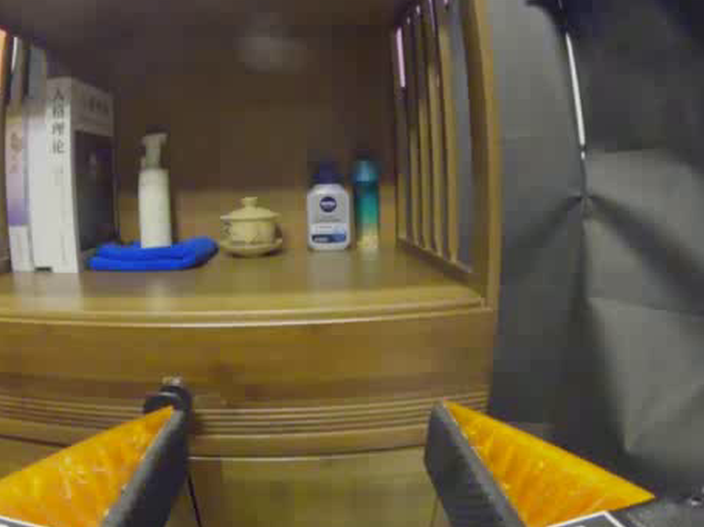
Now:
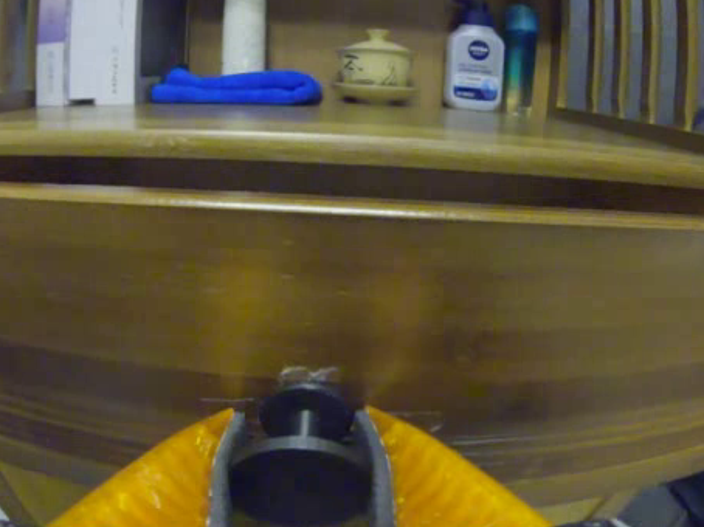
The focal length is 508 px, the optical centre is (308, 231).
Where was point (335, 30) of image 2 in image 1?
[223, 195]
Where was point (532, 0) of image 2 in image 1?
[375, 150]
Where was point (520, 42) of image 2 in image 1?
[366, 189]
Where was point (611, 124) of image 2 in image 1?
[421, 255]
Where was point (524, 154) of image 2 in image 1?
[275, 315]
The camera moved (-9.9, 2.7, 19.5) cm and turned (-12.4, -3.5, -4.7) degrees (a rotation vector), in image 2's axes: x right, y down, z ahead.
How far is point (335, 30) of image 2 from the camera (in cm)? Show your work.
In image 1: (223, 195)
Lens distortion: too large to triangulate
Depth ≈ 51.4 cm
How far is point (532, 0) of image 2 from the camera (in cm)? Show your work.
In image 1: (375, 150)
Lens distortion: too large to triangulate
Depth ≈ 48.9 cm
